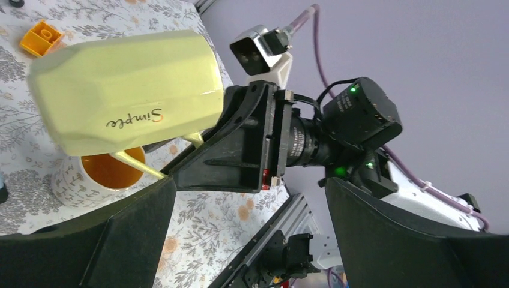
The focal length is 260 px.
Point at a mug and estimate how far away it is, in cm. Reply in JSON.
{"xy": [111, 170], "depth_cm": 41.2}
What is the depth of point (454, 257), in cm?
5.5
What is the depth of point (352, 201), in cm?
11.0
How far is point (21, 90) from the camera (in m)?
0.388
